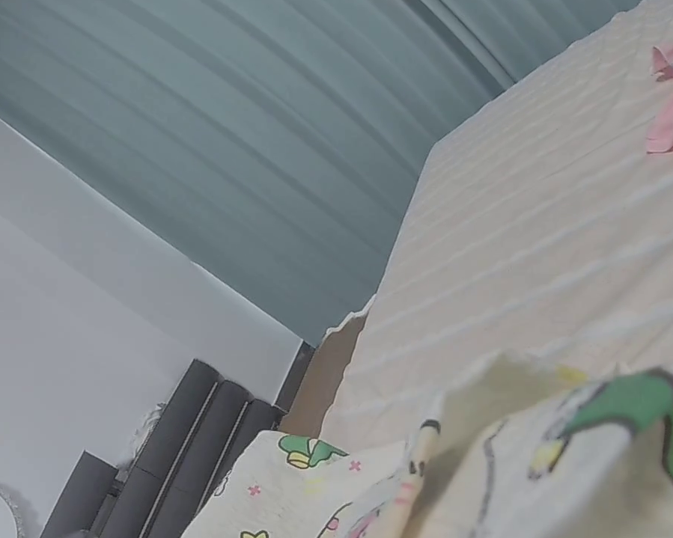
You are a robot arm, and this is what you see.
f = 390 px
Estimate depth: the surface at (367, 181).
1.63m

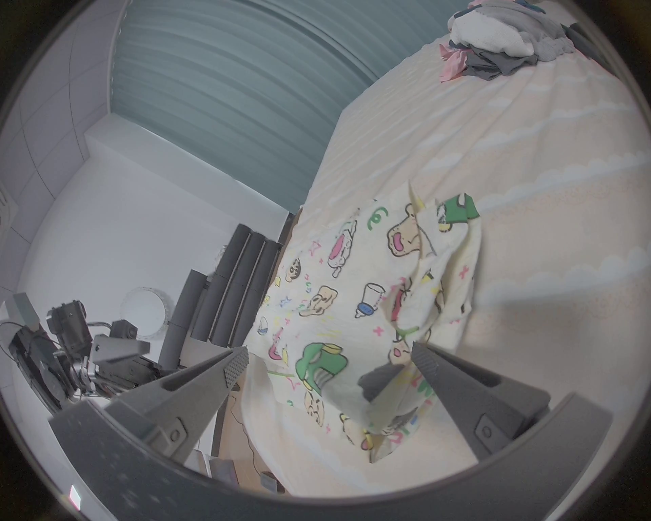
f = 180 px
Estimate depth: the surface at (180, 314).
1.19m

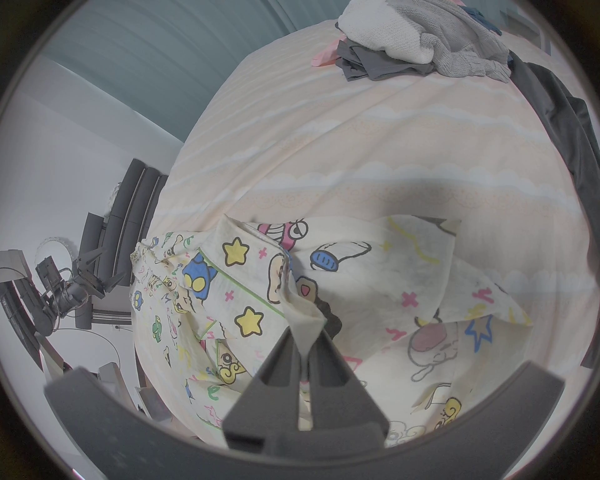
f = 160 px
Estimate depth: the surface at (199, 352).
0.13m

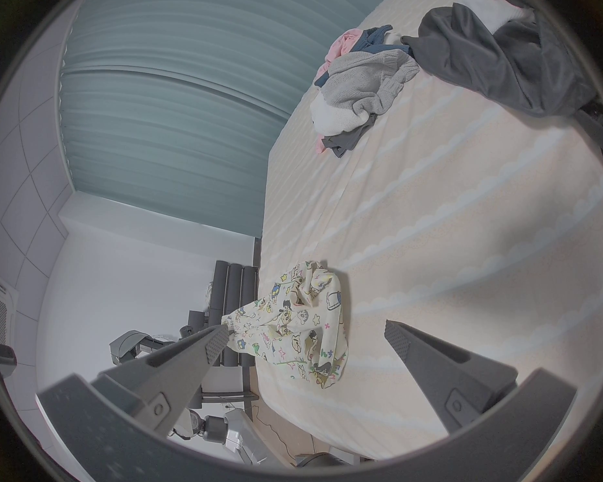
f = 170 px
Estimate depth: the surface at (199, 203).
1.77m

